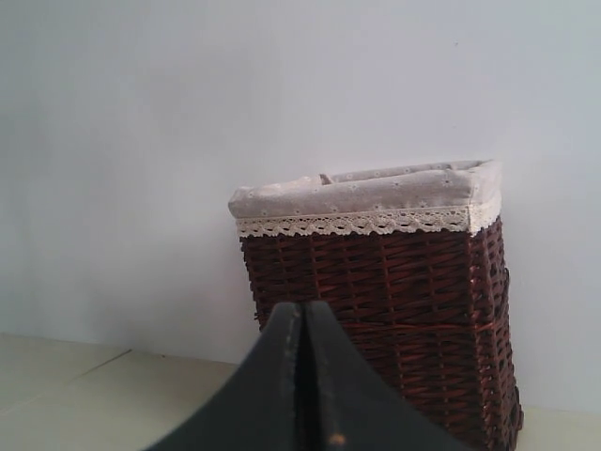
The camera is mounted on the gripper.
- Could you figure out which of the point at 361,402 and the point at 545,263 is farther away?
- The point at 545,263.
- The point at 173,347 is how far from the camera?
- 41.2 in.
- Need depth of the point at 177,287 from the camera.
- 39.3 in.
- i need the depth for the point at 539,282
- 25.1 in.
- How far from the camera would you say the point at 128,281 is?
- 42.2 in.
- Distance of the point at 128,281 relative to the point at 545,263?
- 33.6 in.
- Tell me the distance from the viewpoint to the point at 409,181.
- 18.3 in.
